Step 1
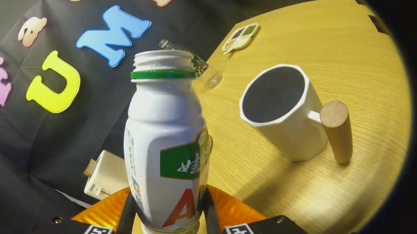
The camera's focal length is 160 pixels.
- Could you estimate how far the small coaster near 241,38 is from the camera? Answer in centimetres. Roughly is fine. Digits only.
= 59
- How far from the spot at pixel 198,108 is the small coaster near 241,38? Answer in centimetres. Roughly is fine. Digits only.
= 64
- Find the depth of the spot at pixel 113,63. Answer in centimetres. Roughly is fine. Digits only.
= 66
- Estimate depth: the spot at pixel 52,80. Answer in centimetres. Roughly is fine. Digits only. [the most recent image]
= 51
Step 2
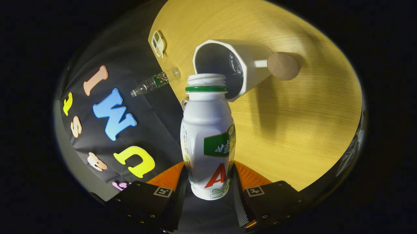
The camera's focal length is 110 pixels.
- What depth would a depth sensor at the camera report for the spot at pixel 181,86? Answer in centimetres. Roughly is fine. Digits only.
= 46
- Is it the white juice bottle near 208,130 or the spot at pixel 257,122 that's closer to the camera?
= white juice bottle near 208,130
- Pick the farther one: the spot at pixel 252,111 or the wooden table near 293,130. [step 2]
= spot at pixel 252,111
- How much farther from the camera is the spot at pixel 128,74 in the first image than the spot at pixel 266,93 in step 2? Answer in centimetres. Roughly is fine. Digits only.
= 52
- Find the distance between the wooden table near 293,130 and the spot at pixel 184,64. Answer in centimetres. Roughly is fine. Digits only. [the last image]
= 42
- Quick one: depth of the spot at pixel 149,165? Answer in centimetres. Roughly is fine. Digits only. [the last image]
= 66
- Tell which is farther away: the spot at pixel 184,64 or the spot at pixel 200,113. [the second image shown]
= spot at pixel 184,64
